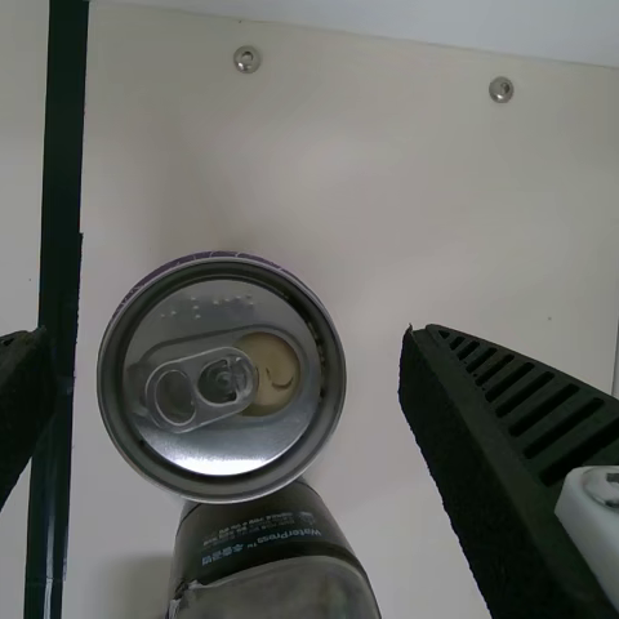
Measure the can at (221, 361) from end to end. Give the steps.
Actual size ~ 5.6 cm
Opposite edges: (221, 252), (221, 502)
Size in pixels = 502 - 252 = 250 px
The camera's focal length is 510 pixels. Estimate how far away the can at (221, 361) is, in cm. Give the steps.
Depth = focal length * actual size / size in pixels = 510 * 5.6 / 250 = 11.4 cm
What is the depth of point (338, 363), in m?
0.12
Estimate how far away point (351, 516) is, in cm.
27.7
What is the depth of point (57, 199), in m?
0.25
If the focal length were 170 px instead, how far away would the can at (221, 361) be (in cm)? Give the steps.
Depth = focal length * actual size / size in pixels = 170 * 5.6 / 250 = 3.8 cm
